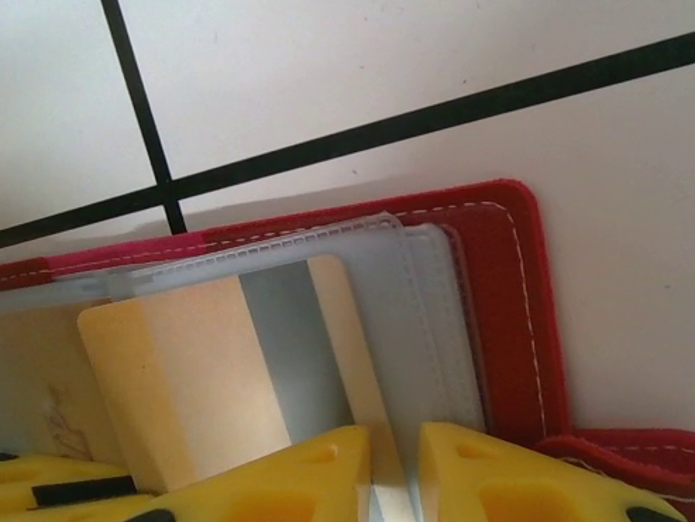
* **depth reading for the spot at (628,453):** 3.2 inches
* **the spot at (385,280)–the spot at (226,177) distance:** 1.5 inches
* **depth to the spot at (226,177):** 4.0 inches
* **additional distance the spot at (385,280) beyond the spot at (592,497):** 0.8 inches
